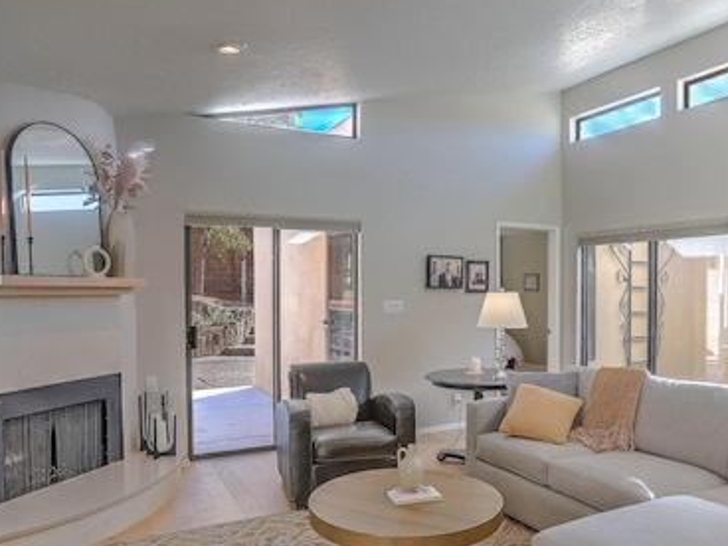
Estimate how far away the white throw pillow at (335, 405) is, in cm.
417.2
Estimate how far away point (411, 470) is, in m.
2.861
